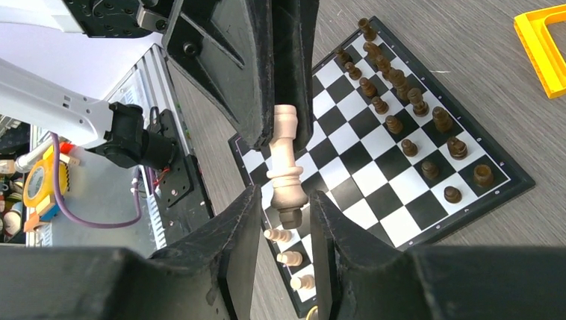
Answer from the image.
Who is nearer to the camera, the spot at pixel column 98, row 275 or the spot at pixel column 107, row 174? Tell me briefly.
=> The spot at pixel column 98, row 275.
Guess how far the spot at pixel column 268, row 183 is from the lens. Give it in cm. No need to be exact. Tell me briefly.
=> About 45 centimetres from the camera.
What is the true 3D distance from the spot at pixel column 191, row 15 to the spot at pixel column 107, row 174 in cm? No need to be exact. Tell me briefly.
=> Somewhere around 67 centimetres.
